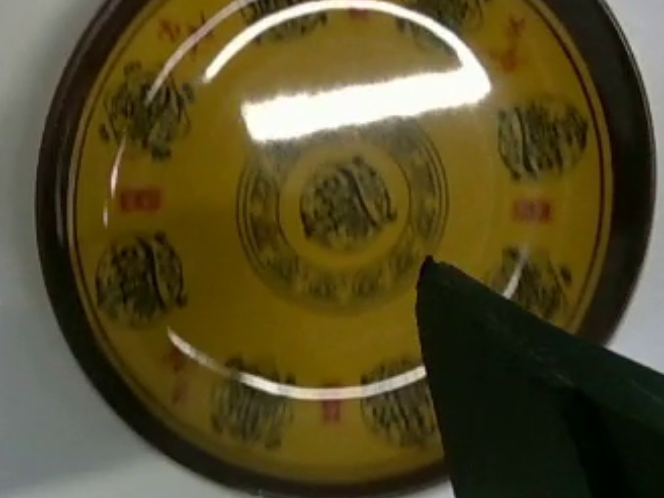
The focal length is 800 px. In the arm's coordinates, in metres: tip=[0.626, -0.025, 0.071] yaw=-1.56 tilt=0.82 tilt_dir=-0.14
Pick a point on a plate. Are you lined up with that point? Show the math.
Plate: at (359, 77)
Where the gripper would land if lowered vertically: (182, 248)
Offset right in the picture ≈ 0.043 m
Offset up in the picture ≈ 0.041 m
Picture right, in the arm's axes = (cos(yaw), sin(yaw)) = (cos(-1.56), sin(-1.56)) = (0.011, -1.000)
Picture up, in the arm's axes = (-sin(yaw), cos(yaw)) = (1.000, 0.011)
Move = offset right * picture right + offset up * picture up = 0.043 * (0.011, -1.000) + 0.041 * (1.000, 0.011) = (0.041, -0.043) m
New position = tip + move = (0.626, -0.025) + (0.041, -0.043) = (0.667, -0.068) m
Length of the move = sqrt(0.041^2 + (-0.043)^2) = 0.059 m
Lined up (within 0.02 m)? 0.059 >= 0.02, so no
